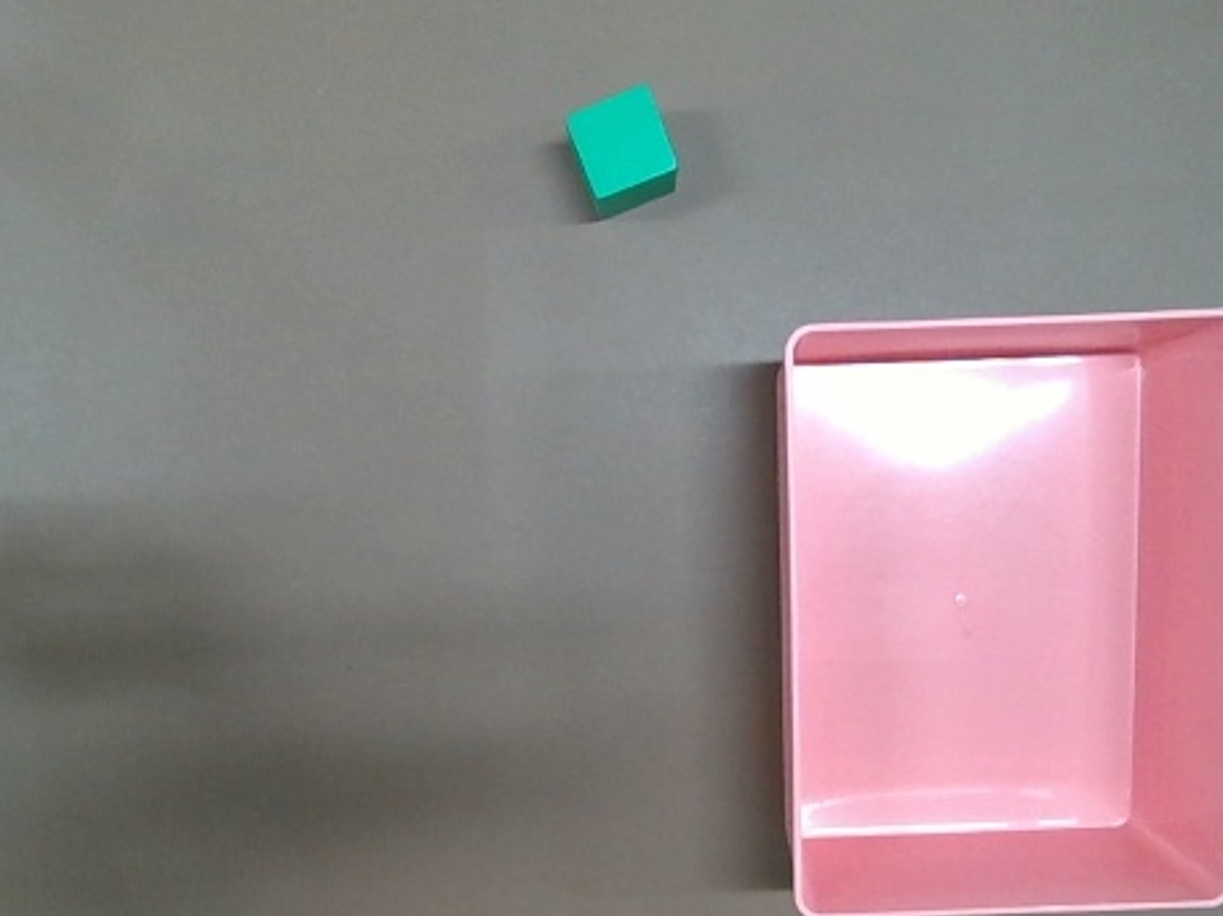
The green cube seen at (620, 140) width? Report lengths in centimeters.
Best guess: 4.8 cm.
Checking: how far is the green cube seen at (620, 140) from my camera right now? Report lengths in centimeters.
56.7 cm, roughly.
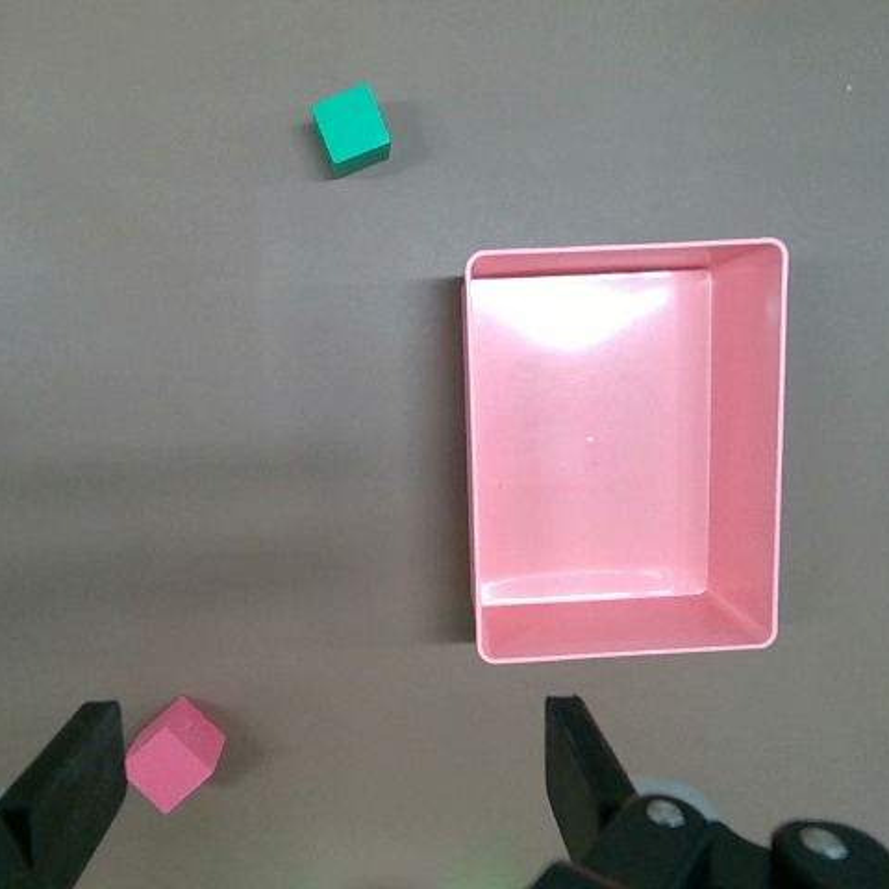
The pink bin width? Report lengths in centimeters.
Best guess: 25.1 cm.
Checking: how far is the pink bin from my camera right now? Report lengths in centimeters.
63.9 cm, roughly.
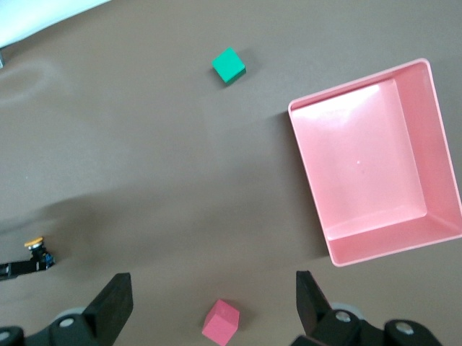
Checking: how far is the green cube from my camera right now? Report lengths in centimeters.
54.2 cm, roughly.
